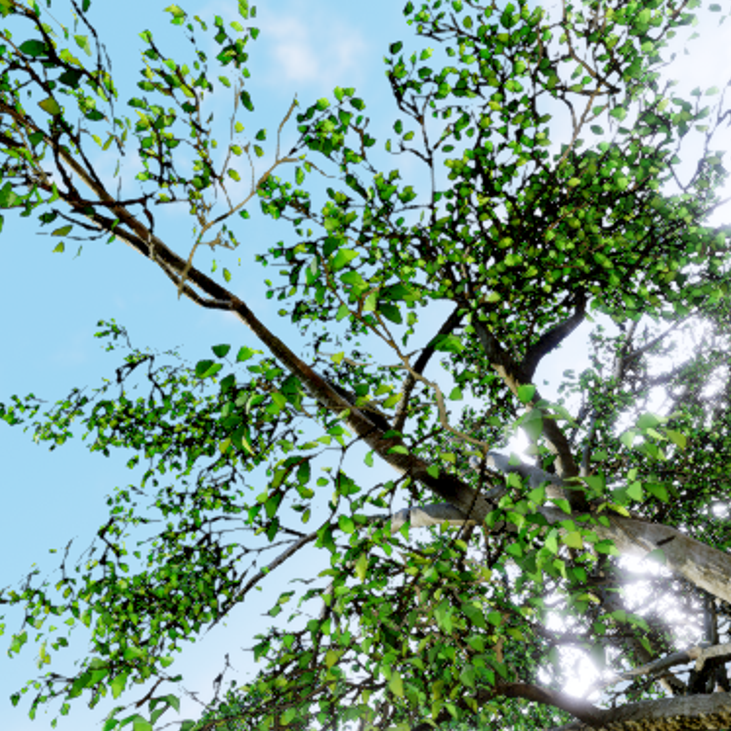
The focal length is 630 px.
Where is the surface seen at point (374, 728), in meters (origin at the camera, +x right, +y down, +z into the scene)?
(0.02, 1.97, 3.48)

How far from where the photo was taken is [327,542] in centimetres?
348

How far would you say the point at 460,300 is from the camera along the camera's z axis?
734 centimetres

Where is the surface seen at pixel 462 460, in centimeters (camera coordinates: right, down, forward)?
(208, 211, 1456)

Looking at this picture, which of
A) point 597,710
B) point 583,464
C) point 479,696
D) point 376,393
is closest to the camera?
point 376,393

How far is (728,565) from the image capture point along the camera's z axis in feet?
19.3

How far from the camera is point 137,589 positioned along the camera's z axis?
7049 millimetres

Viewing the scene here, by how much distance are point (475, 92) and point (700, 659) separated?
594 centimetres

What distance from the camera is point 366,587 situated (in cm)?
346

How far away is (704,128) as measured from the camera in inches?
257

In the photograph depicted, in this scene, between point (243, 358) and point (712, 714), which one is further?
point (712, 714)

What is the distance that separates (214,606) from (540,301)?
501 cm

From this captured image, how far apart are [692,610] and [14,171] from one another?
63.8ft

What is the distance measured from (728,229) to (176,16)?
5254 millimetres

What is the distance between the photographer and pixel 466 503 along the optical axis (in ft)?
24.0

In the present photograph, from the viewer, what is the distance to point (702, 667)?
21.7 ft

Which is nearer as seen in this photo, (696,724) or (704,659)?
(696,724)

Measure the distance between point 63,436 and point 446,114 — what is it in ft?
21.1

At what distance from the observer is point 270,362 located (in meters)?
8.67

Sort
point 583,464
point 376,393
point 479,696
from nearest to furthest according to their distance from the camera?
1. point 376,393
2. point 479,696
3. point 583,464

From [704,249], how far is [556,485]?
2.91 meters

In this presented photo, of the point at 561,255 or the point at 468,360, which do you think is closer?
the point at 561,255

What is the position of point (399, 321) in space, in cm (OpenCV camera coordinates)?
(13, -19, 273)
